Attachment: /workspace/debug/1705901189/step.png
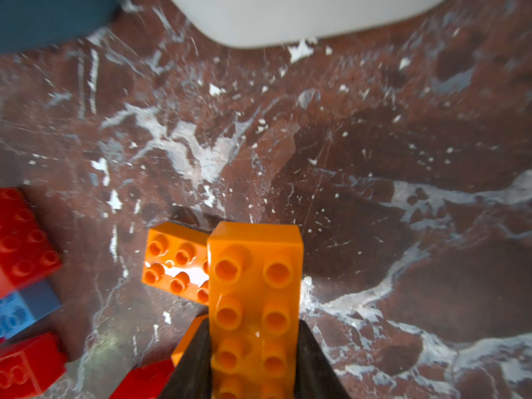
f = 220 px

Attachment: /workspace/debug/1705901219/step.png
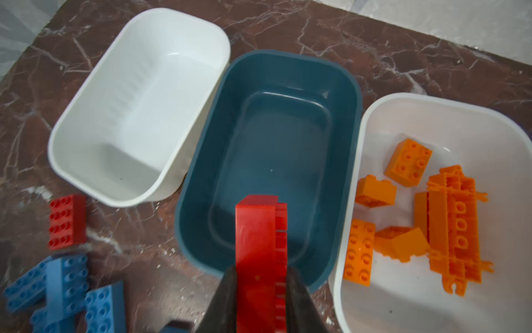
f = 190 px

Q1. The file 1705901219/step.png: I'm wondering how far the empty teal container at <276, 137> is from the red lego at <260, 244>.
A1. 20.2 cm

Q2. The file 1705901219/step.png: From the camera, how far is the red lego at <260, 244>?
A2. 8.4 cm

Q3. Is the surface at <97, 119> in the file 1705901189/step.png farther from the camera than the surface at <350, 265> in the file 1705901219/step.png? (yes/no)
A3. no

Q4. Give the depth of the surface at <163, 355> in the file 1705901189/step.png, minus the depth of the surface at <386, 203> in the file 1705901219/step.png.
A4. -4.3 cm

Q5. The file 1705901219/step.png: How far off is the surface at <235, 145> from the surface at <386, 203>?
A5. 19.6 cm

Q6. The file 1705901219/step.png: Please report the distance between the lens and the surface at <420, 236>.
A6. 18.5 cm

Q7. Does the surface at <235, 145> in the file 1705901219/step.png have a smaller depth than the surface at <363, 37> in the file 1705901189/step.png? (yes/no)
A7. no

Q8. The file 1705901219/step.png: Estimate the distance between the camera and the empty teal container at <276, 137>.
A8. 27.1 cm

